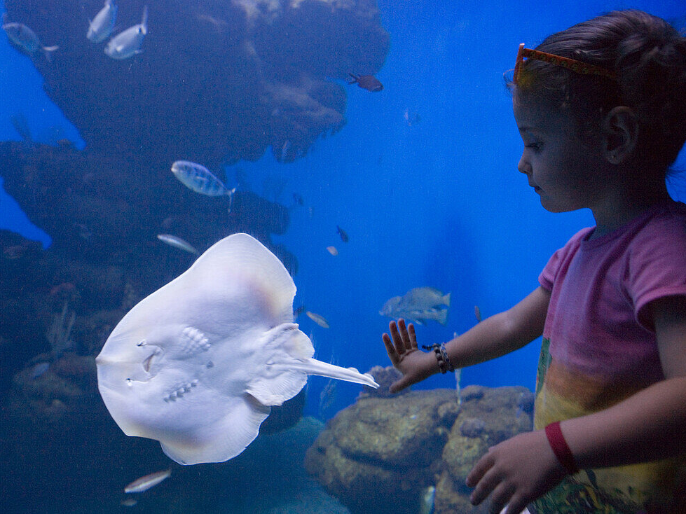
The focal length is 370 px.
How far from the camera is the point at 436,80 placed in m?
13.1

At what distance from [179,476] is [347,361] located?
40.2 feet

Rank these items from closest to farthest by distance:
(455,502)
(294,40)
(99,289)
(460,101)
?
(455,502) < (99,289) < (294,40) < (460,101)

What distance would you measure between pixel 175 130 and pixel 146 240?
2.34 metres

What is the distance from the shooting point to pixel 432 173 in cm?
1578

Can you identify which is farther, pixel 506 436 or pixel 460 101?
pixel 460 101

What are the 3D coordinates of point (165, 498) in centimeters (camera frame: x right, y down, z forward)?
(-233, 316, 477)

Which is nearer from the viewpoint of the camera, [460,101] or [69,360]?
[69,360]

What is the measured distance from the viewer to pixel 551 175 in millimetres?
838

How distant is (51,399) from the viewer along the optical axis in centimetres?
466

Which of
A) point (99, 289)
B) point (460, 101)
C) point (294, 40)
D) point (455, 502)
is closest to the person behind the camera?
point (455, 502)

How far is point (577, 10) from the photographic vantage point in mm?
8847

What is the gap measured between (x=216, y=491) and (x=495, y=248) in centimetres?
1213

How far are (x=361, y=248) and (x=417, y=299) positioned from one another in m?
11.9

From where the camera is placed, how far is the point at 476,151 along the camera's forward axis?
46.2 feet

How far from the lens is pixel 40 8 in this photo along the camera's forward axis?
645cm

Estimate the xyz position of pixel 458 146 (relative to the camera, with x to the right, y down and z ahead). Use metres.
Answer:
(4.48, -4.30, 14.51)

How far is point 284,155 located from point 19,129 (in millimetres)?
7390

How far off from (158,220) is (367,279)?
43.4ft

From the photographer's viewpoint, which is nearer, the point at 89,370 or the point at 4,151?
the point at 89,370

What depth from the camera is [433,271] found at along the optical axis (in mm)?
15473

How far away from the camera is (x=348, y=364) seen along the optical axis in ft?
50.3

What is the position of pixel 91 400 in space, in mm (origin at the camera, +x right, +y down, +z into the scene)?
(-3300, 1876, 4748)
